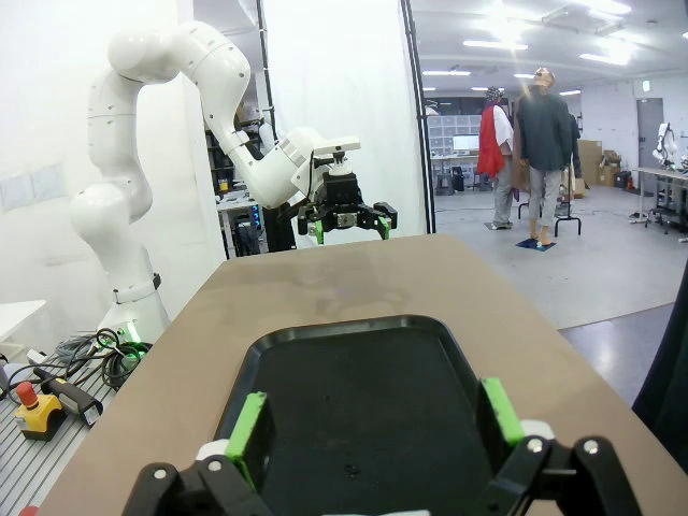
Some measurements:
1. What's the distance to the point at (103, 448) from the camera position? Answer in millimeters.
332 mm
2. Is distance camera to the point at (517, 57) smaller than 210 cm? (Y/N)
N
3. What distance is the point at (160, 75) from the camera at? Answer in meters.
0.624 m
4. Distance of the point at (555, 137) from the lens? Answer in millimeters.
3083 mm
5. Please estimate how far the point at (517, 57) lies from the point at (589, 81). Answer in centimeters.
215.9 cm
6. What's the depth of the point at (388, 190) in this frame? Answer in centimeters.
229.5 cm
